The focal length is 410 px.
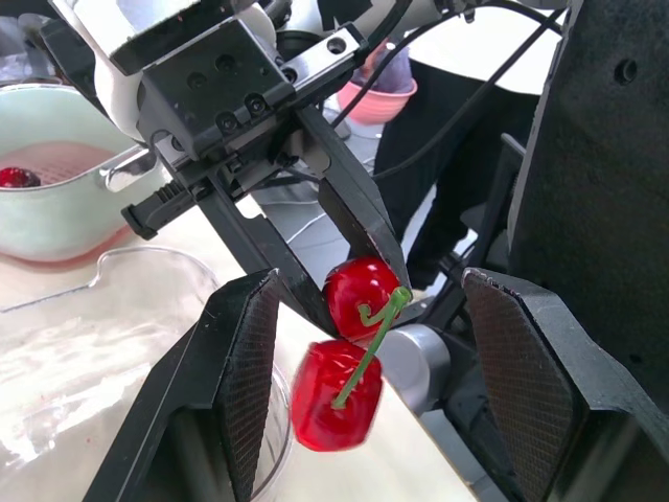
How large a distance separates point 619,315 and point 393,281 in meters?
0.176

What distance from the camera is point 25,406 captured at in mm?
219

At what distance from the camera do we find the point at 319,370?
4.65 inches

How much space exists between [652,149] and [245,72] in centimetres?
19.3

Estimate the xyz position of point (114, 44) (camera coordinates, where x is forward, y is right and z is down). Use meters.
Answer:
(0.103, -0.056, -0.052)

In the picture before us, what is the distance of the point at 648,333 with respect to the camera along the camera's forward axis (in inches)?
8.54

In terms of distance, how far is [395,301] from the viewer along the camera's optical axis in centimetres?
10.6

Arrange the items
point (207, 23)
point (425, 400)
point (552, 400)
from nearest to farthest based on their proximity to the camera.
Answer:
point (552, 400), point (207, 23), point (425, 400)

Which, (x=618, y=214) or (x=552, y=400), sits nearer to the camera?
(x=552, y=400)

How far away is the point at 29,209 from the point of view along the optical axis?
0.256 metres

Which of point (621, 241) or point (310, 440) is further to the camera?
point (621, 241)

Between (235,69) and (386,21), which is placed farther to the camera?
(386,21)

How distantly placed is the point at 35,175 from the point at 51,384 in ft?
0.592

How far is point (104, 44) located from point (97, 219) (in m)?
0.225

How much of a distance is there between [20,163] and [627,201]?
45.1 centimetres

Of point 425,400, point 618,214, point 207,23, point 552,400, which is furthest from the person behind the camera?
point 425,400

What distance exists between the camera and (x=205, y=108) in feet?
0.381

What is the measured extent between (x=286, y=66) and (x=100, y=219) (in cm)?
23.0

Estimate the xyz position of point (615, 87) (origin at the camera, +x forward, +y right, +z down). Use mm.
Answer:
(202, 140, -81)

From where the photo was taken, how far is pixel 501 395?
8.0 centimetres

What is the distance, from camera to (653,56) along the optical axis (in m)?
0.185

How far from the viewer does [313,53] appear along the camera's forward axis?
0.131m

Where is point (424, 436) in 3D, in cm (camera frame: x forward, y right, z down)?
(24.6, 5.4, 11.2)
